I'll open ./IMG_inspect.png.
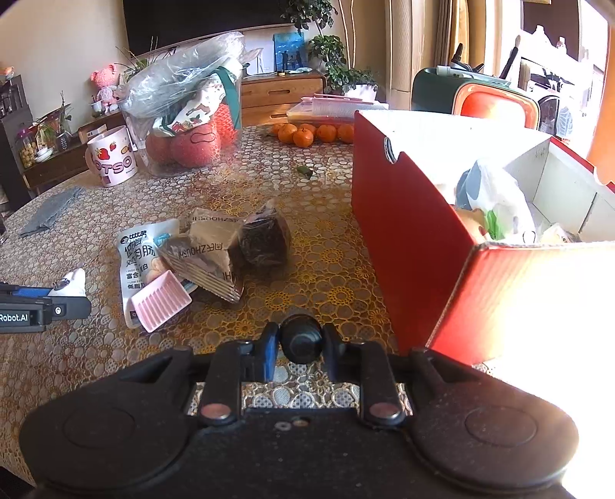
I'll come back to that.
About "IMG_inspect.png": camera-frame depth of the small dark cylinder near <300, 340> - 4.7 inches
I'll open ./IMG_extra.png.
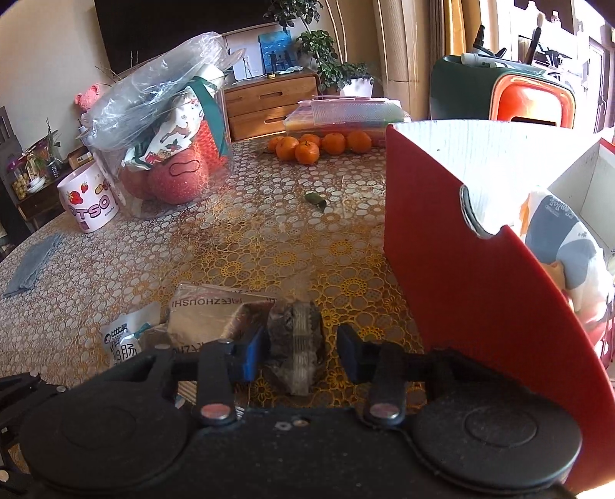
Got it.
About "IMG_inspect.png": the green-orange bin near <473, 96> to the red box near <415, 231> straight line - 12.5 inches
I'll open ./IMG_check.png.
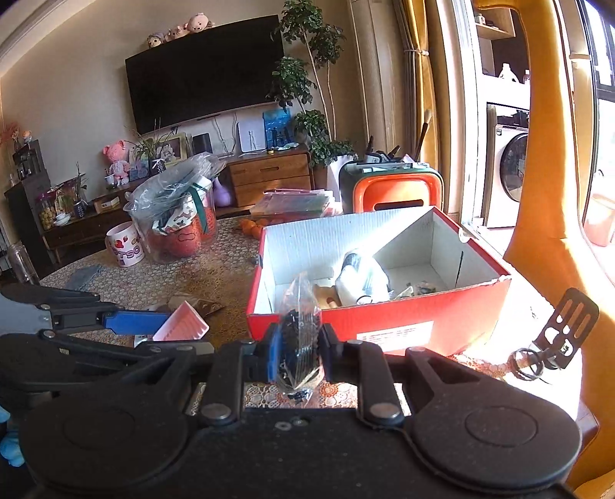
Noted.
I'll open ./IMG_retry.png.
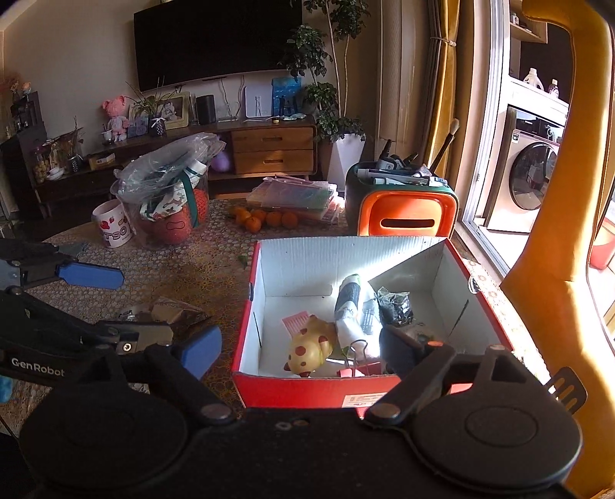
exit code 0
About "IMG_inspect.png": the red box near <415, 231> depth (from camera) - 5.7 inches
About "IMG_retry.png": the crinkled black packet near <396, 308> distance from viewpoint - 13.8 inches
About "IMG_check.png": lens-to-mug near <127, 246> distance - 24.4 inches
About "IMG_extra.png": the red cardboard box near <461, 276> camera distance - 4.5 inches
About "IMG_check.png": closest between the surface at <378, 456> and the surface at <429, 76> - The surface at <378, 456>
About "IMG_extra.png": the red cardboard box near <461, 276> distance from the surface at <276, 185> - 11.2 inches
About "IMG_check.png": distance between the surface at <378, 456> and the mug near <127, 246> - 28.9 inches
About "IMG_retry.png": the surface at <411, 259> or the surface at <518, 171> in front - The surface at <411, 259>
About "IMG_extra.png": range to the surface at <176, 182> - 12.9 inches
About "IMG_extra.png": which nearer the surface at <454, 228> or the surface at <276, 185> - The surface at <454, 228>
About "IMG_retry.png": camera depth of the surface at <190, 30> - 52.8 inches
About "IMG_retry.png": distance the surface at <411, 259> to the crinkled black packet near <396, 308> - 3.8 inches
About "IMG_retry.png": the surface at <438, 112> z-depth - 49.9 inches
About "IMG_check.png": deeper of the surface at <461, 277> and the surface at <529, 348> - The surface at <461, 277>
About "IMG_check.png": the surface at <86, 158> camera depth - 74.3 inches
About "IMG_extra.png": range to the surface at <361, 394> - 6.1 inches
